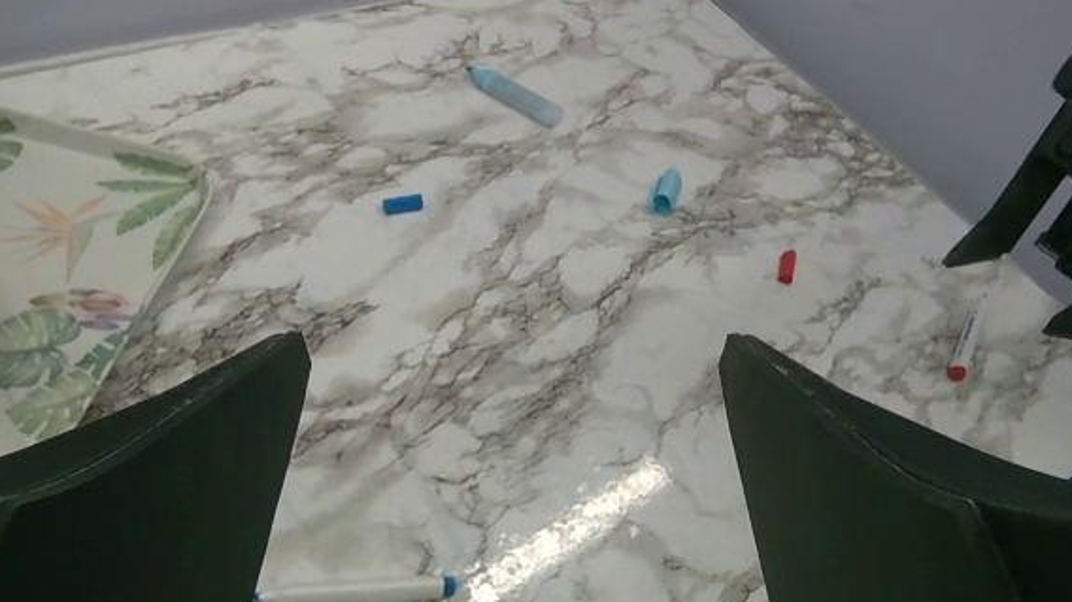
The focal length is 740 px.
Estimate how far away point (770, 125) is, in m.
0.76
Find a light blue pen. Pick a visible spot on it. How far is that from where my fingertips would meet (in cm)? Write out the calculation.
Where the fingertips would meet: pixel (513, 355), depth ~ 14.9 cm
Light blue pen: pixel (499, 87), depth ~ 69.2 cm
Ahead = object depth - fingertip depth = 69.2 - 14.9 = 54.3 cm
Right of the fingertips ~ -3.6 cm
Down from the fingertips ~ -18.2 cm
Straight-line distance = sqrt(ahead**2 + right**2 + down**2) = sqrt(54.3**2 + (-3.6)**2 + (-18.2)**2) = 57.4 cm
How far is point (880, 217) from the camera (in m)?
0.70
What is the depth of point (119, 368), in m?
0.46
